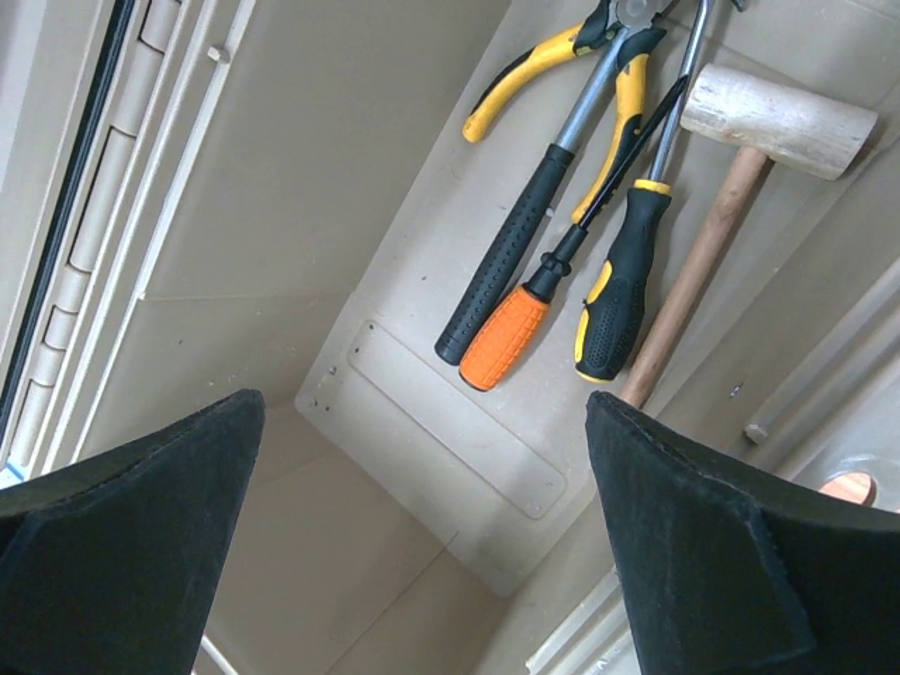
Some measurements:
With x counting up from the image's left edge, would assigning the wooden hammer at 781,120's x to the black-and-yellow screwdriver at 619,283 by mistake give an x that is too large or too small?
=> too large
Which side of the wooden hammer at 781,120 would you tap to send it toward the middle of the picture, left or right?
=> right
